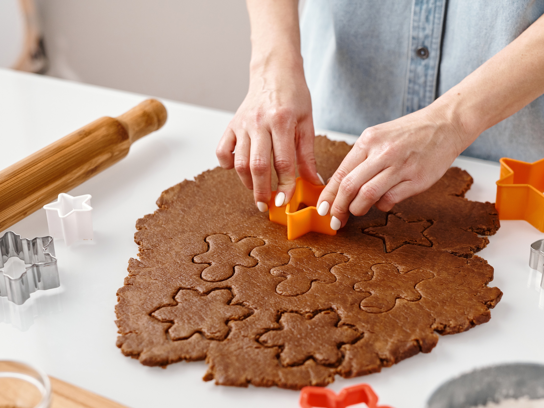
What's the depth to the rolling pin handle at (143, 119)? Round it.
99 centimeters.

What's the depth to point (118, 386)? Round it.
67 centimeters.

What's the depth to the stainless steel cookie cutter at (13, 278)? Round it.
73 centimeters.

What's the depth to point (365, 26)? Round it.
101 centimeters.

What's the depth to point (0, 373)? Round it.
61 centimeters.

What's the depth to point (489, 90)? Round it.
85 centimeters.

